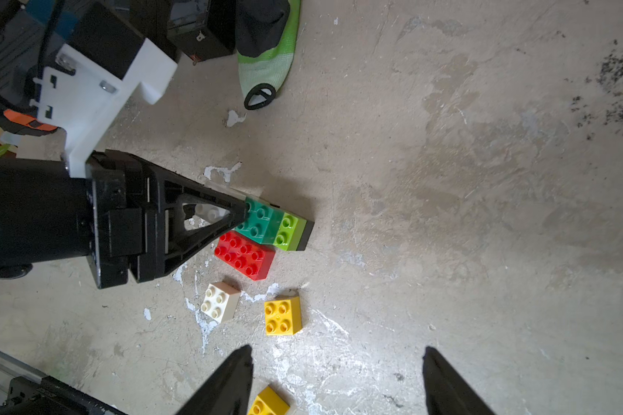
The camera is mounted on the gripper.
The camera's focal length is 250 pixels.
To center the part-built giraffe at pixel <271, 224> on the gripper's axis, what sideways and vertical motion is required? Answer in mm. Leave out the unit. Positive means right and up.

-59, -22

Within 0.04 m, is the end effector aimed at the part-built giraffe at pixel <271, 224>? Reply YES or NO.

NO

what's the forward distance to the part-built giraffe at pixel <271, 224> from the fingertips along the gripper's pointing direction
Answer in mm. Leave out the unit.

149

